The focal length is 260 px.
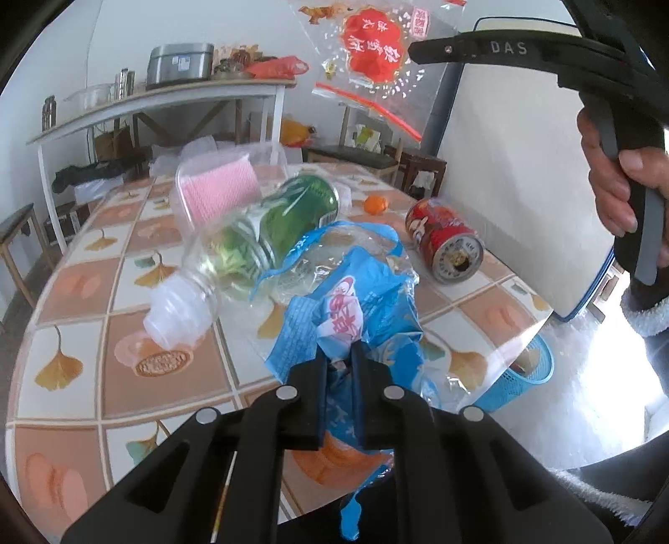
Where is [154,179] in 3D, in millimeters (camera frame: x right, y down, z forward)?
(-403, -230, 441)

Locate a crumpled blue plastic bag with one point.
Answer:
(360,301)

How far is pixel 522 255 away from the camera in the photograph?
1187 mm

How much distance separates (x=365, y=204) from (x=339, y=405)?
1.066 feet

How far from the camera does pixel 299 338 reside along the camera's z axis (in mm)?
125

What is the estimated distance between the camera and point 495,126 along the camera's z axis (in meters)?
1.161

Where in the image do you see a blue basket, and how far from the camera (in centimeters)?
[521,381], 48.7 centimeters

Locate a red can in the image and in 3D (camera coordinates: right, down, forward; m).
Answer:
(445, 239), at (0.101, -0.039, 0.215)

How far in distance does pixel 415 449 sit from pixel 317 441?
2.8 cm

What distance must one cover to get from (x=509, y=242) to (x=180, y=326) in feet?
5.304

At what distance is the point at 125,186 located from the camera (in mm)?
406

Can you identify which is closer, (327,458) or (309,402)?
(309,402)

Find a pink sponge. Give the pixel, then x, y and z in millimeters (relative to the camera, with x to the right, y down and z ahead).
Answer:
(218,193), at (-99, -76, 194)

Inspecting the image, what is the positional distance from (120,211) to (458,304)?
49.5 centimetres

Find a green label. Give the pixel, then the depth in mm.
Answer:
(268, 234), 163 mm

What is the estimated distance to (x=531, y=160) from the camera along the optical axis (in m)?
1.004

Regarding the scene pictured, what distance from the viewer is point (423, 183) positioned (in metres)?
1.412

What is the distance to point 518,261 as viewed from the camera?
1.215 meters

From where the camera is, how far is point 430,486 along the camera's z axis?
0.139 feet

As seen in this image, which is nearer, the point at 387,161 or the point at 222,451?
the point at 222,451

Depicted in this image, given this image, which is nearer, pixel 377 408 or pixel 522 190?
pixel 377 408

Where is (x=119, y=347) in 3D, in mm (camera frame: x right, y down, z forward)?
(-154, 47, 132)

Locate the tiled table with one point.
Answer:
[84, 293]
